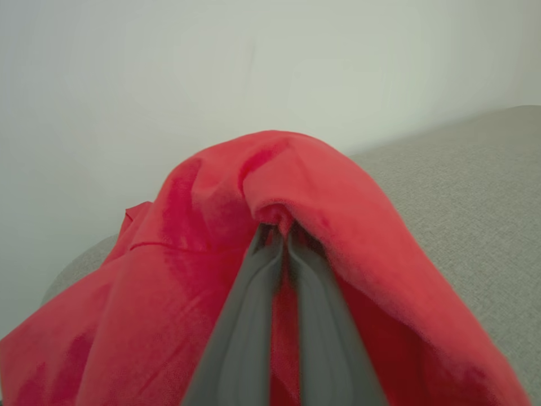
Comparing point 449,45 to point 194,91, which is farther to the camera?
point 449,45

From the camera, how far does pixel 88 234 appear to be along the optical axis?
0.360 meters

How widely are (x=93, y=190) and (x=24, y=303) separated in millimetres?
219

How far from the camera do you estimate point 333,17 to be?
1.061 ft

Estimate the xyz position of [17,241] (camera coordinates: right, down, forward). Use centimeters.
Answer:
(-30.1, 4.5, 32.2)

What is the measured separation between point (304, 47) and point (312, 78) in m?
0.042

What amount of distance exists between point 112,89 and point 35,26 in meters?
0.072

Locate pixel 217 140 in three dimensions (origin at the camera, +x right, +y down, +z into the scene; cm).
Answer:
(-6.8, -8.1, 35.9)

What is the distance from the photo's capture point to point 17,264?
1.117 feet

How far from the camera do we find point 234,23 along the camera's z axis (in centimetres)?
28.0

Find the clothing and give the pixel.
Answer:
(203, 253)

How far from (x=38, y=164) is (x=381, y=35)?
17.30 inches

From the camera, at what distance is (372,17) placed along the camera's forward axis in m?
0.345

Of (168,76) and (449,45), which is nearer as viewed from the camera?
(168,76)

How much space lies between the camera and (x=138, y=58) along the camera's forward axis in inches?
10.29

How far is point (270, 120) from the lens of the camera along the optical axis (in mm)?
377

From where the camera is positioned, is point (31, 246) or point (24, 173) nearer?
point (24, 173)

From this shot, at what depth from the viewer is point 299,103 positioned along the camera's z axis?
37.9 cm
